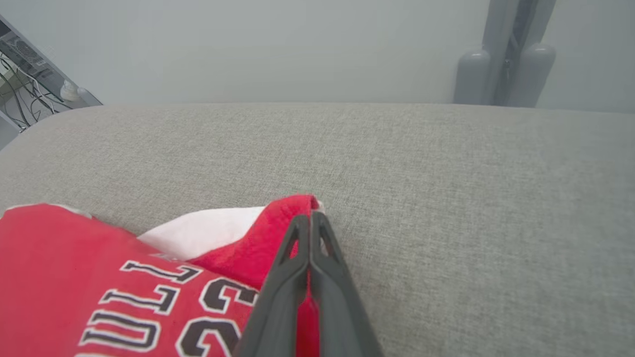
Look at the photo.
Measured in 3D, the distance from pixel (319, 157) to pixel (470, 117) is 0.091 m.
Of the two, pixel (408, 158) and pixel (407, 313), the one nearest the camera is pixel (407, 313).
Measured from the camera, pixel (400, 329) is 0.099 m away.
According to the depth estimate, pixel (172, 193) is 0.186 m from the camera.
